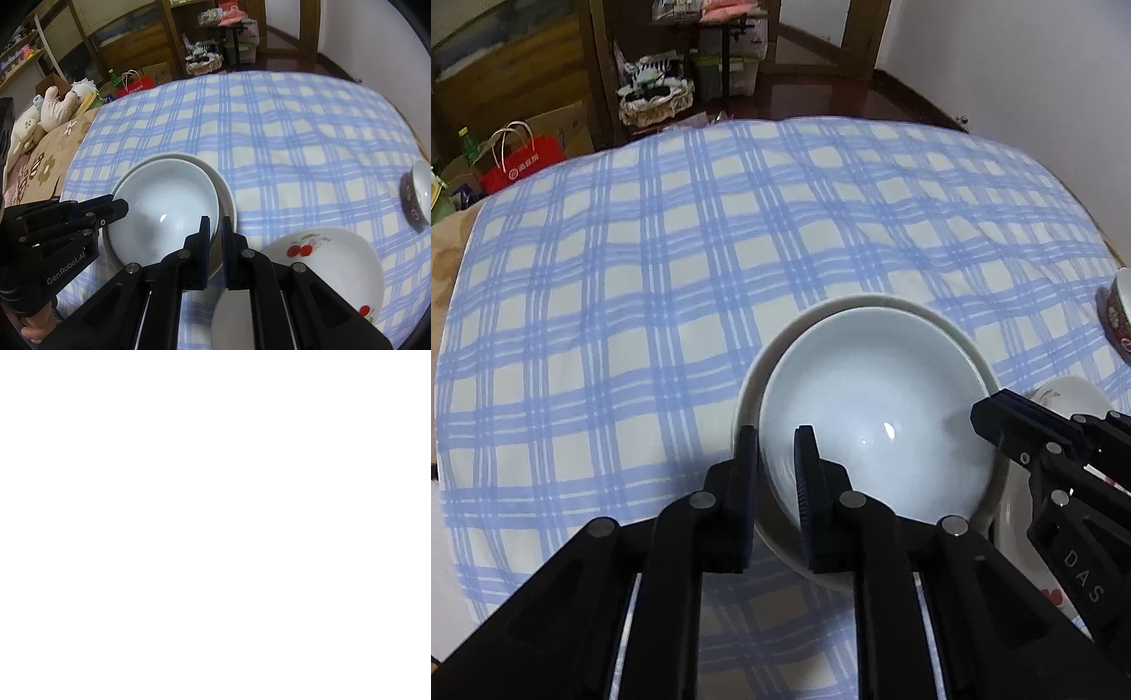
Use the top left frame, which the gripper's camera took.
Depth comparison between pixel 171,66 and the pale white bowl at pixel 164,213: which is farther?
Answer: pixel 171,66
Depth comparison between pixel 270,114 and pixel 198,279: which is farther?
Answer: pixel 270,114
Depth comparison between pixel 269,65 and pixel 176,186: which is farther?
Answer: pixel 269,65
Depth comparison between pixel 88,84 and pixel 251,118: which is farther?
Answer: pixel 88,84
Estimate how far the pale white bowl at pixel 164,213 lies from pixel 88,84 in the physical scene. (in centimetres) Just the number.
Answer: 107
